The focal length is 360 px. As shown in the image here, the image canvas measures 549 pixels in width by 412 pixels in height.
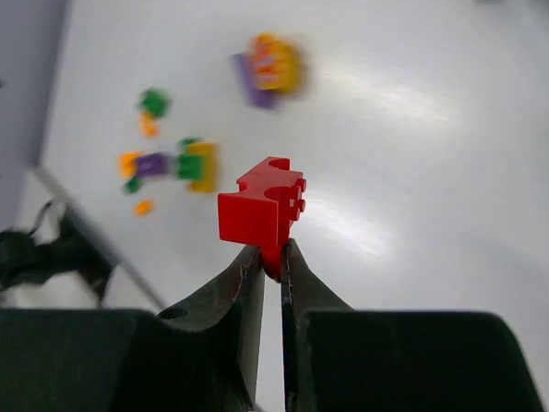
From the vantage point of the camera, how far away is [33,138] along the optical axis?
803 mm

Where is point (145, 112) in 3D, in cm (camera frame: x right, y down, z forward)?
(-19.3, -14.0, 54.5)

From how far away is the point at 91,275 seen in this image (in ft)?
2.172

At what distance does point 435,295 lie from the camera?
0.310 metres

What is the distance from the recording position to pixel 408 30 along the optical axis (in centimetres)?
31.3

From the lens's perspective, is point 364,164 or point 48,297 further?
point 48,297

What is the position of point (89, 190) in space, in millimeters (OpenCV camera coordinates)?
(-346, -29, 684)

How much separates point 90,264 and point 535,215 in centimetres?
66.8

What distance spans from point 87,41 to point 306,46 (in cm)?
49.5

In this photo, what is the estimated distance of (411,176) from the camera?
1.042ft

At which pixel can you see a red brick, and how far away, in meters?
[261,212], 0.121 meters

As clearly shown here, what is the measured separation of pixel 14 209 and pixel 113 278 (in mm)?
420

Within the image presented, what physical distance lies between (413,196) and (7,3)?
77.7 cm

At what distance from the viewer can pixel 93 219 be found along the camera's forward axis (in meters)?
0.678

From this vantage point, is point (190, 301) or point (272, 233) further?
point (272, 233)

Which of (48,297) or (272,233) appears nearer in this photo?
(272,233)

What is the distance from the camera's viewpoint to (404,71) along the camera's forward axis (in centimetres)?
31.7

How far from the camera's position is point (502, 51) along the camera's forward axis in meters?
0.270
